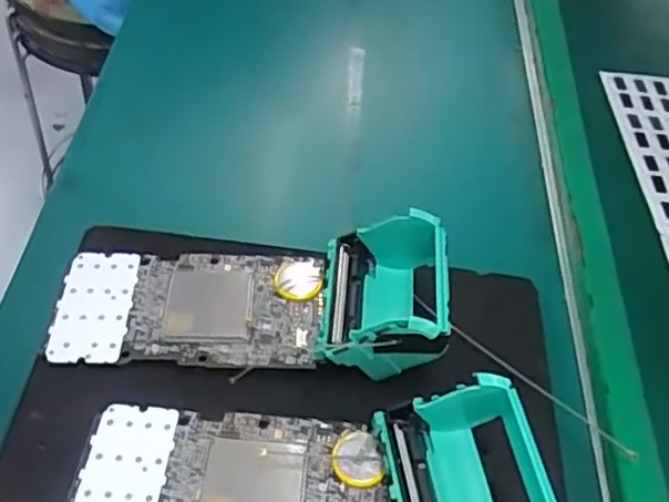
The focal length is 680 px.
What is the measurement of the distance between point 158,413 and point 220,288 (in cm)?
6.9

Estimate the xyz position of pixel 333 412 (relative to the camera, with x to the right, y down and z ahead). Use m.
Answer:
(0.000, 0.073, 0.309)

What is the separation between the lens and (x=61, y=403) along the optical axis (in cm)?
30.4

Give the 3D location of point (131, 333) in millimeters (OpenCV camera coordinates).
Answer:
(-96, 39, 322)

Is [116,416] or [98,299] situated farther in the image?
[98,299]

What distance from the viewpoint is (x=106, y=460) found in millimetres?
290

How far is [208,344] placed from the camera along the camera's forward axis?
319 mm

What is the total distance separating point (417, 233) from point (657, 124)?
219mm

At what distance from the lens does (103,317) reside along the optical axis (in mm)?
326

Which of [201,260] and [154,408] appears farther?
[201,260]

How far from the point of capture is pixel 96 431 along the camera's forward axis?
0.979 ft

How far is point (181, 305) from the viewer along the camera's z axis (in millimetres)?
331

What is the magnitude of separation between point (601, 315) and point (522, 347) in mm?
44

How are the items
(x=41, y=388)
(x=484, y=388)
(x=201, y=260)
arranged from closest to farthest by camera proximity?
(x=484, y=388), (x=41, y=388), (x=201, y=260)

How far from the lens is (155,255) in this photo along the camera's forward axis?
0.351m

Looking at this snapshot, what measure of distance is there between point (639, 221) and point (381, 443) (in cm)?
21.6

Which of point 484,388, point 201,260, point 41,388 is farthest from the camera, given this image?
point 201,260

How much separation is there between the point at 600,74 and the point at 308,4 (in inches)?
18.32

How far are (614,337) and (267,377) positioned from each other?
176mm

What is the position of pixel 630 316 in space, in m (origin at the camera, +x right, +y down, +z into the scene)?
(0.154, 0.034, 0.355)

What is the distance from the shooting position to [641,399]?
0.330 m

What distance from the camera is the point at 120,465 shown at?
0.947 feet
